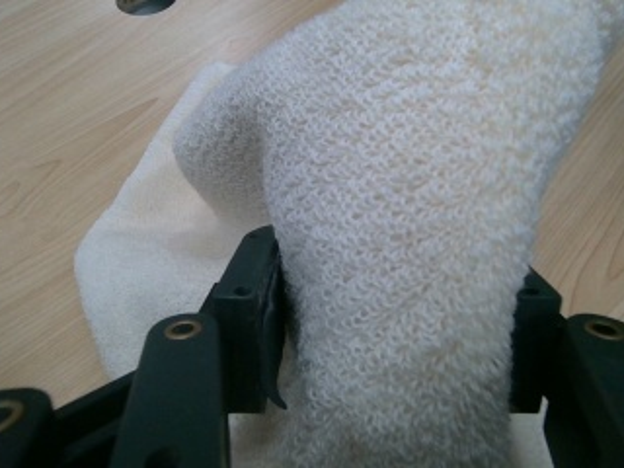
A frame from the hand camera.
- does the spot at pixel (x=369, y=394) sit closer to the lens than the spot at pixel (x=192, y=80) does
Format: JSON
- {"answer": true}
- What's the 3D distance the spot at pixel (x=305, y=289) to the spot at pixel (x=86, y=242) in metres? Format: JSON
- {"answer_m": 0.166}
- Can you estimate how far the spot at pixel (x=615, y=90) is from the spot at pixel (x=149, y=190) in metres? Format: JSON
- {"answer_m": 0.301}
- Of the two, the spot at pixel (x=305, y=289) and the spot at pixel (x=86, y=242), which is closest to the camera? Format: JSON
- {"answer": "spot at pixel (x=305, y=289)"}
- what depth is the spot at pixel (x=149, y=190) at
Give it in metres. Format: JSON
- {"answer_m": 0.227}
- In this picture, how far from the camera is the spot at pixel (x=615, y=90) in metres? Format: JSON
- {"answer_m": 0.274}
